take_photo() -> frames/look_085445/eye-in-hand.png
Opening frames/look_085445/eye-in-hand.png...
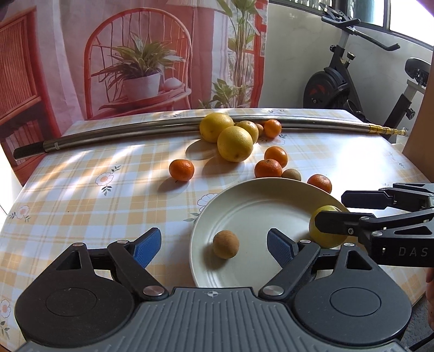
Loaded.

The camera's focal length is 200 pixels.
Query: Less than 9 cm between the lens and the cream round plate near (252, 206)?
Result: No.
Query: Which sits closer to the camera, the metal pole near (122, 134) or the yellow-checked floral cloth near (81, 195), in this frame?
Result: yellow-checked floral cloth
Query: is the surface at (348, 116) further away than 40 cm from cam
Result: Yes.
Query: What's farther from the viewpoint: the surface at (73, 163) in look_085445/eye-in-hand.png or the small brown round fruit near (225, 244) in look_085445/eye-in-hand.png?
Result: surface at (73, 163) in look_085445/eye-in-hand.png
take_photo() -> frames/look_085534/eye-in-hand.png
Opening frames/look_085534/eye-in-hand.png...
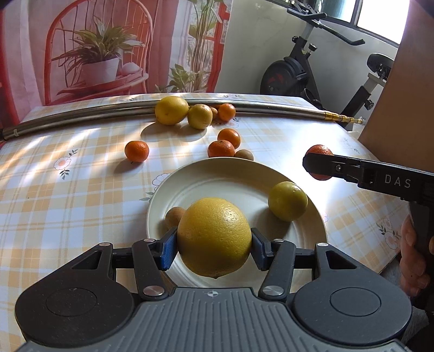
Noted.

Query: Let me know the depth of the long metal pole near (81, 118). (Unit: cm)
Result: 31.3
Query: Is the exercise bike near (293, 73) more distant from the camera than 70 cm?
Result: Yes.
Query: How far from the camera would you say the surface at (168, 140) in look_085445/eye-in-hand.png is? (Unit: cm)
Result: 36.5
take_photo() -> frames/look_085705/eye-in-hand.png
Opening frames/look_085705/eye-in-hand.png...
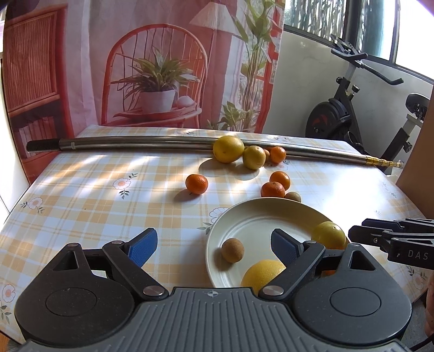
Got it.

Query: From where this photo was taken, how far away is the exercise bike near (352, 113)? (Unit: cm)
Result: 95.5
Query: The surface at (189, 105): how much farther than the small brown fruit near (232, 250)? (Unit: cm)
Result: 55.5
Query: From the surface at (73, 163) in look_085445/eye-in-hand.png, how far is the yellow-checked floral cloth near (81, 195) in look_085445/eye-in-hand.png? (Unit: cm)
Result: 10.4
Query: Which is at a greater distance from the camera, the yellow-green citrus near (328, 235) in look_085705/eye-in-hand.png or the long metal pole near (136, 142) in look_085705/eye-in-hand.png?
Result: long metal pole
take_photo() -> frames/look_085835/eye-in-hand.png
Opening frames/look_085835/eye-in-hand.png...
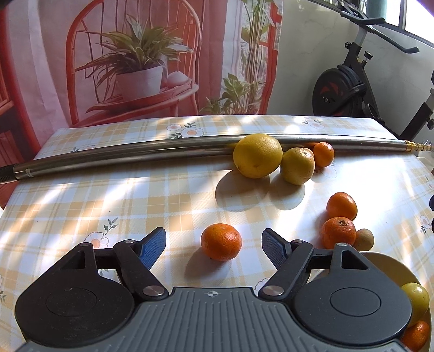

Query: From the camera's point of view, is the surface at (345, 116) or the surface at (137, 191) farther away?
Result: surface at (345, 116)
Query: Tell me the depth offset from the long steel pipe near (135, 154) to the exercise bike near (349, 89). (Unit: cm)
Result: 61.0
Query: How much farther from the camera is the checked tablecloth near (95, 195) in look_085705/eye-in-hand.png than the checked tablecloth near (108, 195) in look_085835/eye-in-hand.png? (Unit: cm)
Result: 6.1
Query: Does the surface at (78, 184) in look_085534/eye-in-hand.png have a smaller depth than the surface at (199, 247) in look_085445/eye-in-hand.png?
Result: No.
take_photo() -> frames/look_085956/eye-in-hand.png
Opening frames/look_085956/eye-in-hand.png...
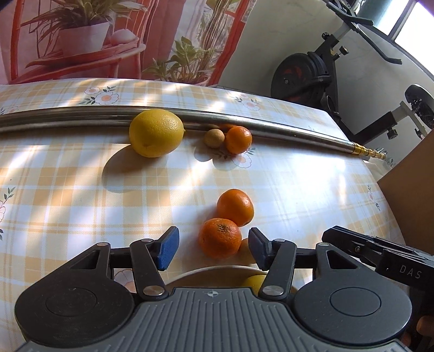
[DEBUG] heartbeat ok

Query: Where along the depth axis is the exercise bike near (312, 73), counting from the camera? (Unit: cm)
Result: 91.2
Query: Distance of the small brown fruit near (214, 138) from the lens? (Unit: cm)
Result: 24.8
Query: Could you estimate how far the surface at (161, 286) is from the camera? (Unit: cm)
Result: 6.2
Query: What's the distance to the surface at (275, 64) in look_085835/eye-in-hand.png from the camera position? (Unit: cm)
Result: 81.3
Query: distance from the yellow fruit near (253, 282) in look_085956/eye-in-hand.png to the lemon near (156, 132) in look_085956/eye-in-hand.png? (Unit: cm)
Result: 16.2
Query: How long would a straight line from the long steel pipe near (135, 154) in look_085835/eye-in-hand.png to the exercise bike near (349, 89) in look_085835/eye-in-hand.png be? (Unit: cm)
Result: 117.4
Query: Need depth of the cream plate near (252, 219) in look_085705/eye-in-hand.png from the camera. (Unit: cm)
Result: 26.3
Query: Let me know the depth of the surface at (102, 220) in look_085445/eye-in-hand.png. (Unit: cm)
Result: 22.2
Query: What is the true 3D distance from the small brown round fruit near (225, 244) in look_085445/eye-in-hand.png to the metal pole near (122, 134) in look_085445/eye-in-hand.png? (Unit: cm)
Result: 30.3
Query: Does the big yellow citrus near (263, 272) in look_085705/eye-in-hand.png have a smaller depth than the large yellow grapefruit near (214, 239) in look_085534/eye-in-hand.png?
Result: No.
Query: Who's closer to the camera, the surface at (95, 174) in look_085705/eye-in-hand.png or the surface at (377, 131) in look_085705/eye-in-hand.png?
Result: surface at (95, 174) in look_085705/eye-in-hand.png
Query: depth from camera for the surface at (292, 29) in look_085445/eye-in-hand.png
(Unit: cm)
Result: 105.7
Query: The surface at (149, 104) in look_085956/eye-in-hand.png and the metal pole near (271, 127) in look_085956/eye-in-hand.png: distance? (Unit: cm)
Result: 19.0
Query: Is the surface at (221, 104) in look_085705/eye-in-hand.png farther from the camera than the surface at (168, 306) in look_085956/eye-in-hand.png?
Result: Yes.
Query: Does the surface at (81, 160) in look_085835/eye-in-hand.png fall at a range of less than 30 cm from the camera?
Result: Yes.
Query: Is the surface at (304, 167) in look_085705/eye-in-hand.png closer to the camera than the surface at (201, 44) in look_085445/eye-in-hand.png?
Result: Yes.
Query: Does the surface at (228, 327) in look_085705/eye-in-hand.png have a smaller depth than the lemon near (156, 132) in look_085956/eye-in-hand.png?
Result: Yes.
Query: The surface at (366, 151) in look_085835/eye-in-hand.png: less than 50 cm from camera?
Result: Yes.
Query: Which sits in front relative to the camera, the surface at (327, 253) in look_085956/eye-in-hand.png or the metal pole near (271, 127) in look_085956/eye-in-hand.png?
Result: surface at (327, 253) in look_085956/eye-in-hand.png
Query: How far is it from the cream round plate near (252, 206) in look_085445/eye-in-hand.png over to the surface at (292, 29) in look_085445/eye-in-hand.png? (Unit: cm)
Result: 149.4
